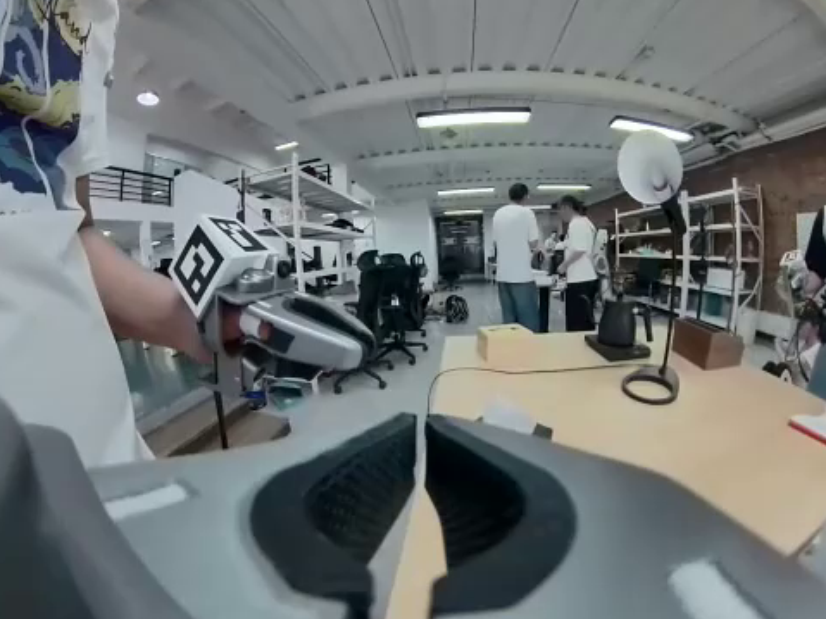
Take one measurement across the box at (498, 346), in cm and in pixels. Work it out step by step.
Physical span ≈ 19.0 cm
Edge pixels: (478, 346), (535, 346)
Span in the image = 535 - 478 = 57 px
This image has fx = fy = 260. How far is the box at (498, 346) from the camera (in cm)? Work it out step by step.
Distance = focal length * physical span / span in the image = 260 * 19.0 / 57 = 86.7 cm
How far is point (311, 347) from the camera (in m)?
0.193
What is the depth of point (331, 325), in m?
0.248
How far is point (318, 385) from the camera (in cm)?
215.8
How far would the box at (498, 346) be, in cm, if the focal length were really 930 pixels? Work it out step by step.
Distance = focal length * physical span / span in the image = 930 * 19.0 / 57 = 310.0 cm
